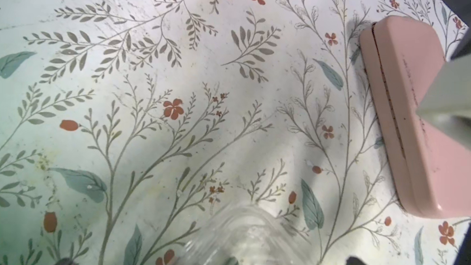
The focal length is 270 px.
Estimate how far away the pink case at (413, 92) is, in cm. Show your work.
Actual size ≈ 16.0 cm
Opposite edges: (392, 16), (450, 217)
Size in pixels = √((450 − 392)² + (217 − 16)²) = 209 px
Depth = focal length × actual size / size in pixels = 270 × 16.0 / 209 = 20.7 cm
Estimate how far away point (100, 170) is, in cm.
15.9
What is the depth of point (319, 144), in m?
0.215
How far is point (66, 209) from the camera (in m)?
0.148
